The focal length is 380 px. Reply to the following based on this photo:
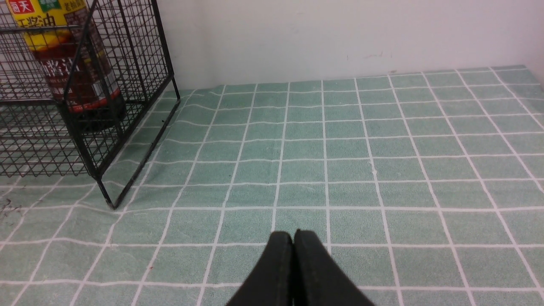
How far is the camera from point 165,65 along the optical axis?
54.3 centimetres

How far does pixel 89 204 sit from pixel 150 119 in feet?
0.571

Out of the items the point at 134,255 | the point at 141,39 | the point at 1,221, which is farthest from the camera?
the point at 141,39

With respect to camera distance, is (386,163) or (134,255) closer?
(134,255)

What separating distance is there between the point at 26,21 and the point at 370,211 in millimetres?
348

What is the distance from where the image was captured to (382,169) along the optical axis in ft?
1.273

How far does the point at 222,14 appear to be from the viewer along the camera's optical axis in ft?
1.691

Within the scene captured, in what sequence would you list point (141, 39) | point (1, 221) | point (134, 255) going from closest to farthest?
point (134, 255) < point (1, 221) < point (141, 39)

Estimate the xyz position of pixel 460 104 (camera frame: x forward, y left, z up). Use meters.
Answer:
(0.474, -0.220, 0.068)

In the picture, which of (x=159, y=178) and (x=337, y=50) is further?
(x=337, y=50)

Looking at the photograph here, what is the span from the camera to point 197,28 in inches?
20.77

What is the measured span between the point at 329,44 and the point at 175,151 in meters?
0.259

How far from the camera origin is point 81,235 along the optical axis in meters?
0.352

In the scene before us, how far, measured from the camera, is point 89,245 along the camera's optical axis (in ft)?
1.117

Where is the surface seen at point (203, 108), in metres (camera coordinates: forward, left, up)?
(0.541, 0.107, 0.072)

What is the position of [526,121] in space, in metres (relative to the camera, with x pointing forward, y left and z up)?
(0.430, -0.273, 0.043)

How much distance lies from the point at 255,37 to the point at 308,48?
7.6cm

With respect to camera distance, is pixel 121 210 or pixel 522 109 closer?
pixel 121 210

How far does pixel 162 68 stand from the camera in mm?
549

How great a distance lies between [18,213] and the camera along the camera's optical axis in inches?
15.42

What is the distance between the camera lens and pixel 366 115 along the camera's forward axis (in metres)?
0.477

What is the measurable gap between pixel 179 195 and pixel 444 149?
0.908ft

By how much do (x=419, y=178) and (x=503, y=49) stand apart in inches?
11.86
